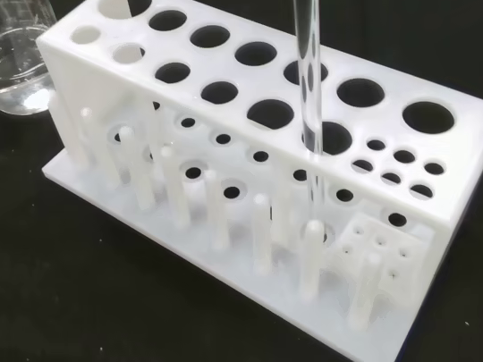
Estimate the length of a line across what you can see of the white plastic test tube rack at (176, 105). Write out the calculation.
Actual size ≈ 13.1 cm
Opposite edges: (190, 261), (292, 35)
Size in pixels = √((292 - 190)² + (261 - 35)²) = 248 px
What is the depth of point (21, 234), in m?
0.32
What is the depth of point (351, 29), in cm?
41.8
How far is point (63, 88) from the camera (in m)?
0.32
